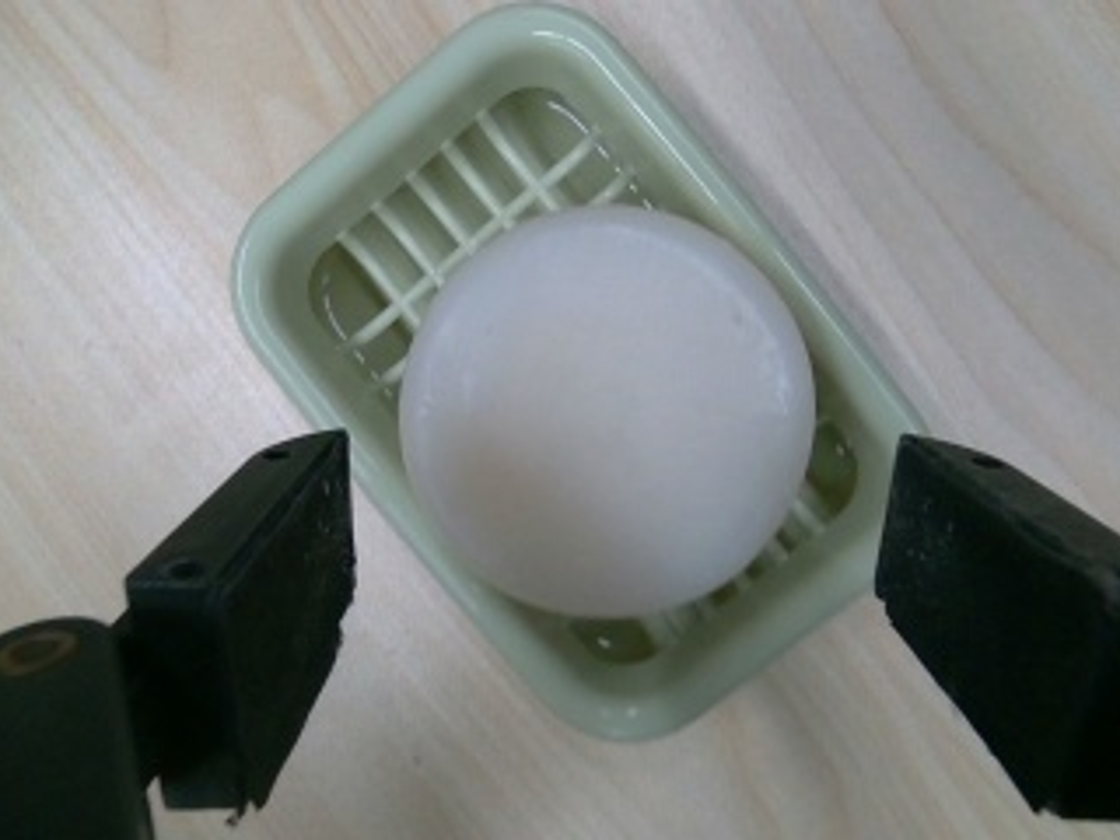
Q: What length does the pale green soap dish have? Use a full sentence.
A: Physically, the pale green soap dish is about 120 millimeters in length.
Q: Which of these is closer to the viewer: the white round soap or the pale green soap dish? Use a full sentence.
A: Between the white round soap and the pale green soap dish, the one more in the foreground is the white round soap.
Q: Can the hand, opened 120 millimeters, get around the pale green soap dish? Write 1 for yes and 0 for no.
A: 1
Q: Edge to edge, how wide is the white round soap? Use a full sentence.
A: Side to side, the width of the white round soap is about 63 millimeters.
